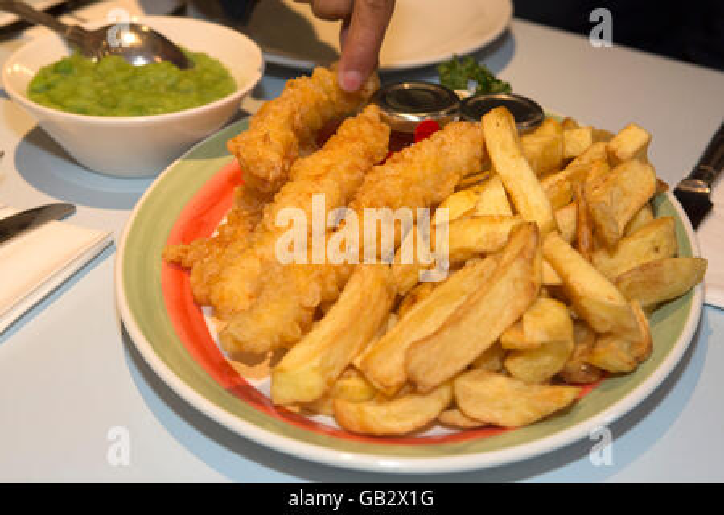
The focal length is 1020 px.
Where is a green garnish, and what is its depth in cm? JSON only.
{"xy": [470, 74], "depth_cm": 65.9}
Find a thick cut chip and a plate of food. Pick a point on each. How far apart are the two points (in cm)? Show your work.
Thick cut chip: at (480, 314), depth ≈ 41.6 cm
Plate of food: at (425, 319), depth ≈ 43.0 cm
Offset across the image ≈ 2.2 cm
Depth offset = 43.0 - 41.6 = 1.4 cm
Distance = √(offset across the image² + depth offset²) = √(2.2² + 1.4²) = 2.6 cm
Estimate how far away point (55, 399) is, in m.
0.46
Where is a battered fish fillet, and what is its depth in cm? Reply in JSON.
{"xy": [327, 280], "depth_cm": 45.6}
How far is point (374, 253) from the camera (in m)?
0.47
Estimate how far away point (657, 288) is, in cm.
45.7
